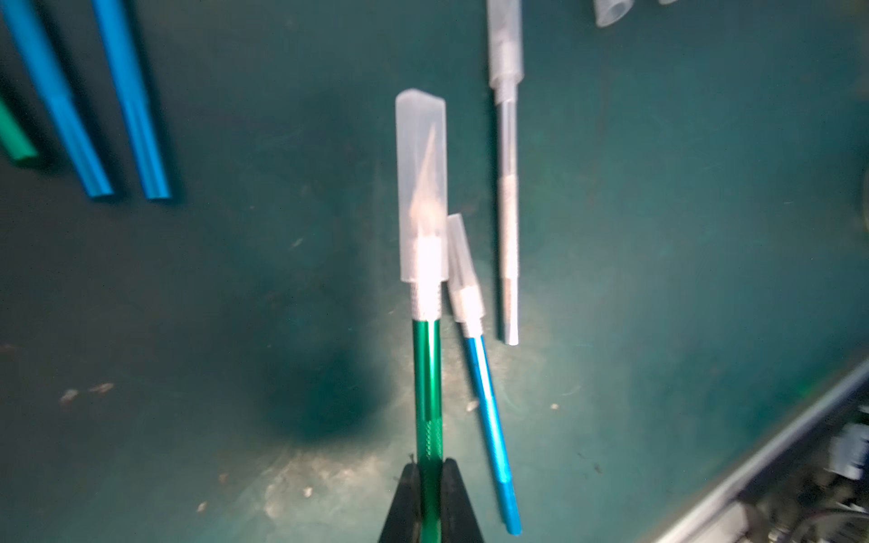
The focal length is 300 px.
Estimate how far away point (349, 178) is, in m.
0.116
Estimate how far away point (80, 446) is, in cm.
10.1
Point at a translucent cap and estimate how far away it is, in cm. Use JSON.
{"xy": [466, 297], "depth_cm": 12.7}
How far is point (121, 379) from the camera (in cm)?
10.2
